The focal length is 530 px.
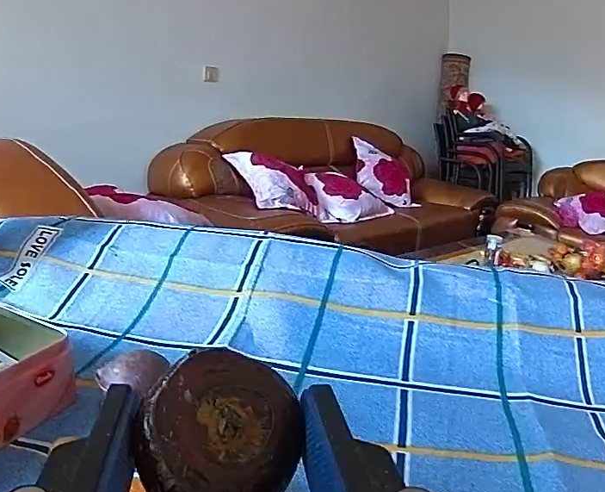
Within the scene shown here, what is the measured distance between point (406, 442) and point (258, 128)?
2.73m

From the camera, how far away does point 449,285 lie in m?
0.47

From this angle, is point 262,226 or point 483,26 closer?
point 262,226

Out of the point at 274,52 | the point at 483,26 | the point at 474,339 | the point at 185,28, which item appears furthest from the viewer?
the point at 483,26

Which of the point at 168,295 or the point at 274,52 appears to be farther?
the point at 274,52

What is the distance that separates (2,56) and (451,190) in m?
2.83

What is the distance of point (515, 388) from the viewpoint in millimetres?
380

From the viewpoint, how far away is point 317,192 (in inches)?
103.92

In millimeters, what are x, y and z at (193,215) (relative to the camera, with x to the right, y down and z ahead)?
(-364, -102, 1744)

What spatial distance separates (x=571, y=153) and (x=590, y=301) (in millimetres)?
3936

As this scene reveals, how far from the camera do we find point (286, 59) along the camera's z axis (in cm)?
320.2

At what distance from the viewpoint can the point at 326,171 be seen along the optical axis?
10.224 feet

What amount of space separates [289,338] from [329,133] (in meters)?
2.92

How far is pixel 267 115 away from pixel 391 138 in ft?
3.09

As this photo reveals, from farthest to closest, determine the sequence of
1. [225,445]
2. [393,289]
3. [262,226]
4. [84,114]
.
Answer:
1. [84,114]
2. [262,226]
3. [393,289]
4. [225,445]

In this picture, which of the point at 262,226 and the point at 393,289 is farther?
the point at 262,226

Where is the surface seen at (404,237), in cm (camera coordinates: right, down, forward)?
(53.8, -4.6, 273.4)

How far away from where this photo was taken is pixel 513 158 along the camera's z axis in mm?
3800

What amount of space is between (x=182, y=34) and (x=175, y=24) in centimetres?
6.8

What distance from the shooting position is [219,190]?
2508 millimetres

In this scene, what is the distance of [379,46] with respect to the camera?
3.78 meters

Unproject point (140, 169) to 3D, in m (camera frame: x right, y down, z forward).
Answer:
(-0.840, -0.407, 2.660)

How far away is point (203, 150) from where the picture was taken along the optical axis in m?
2.62
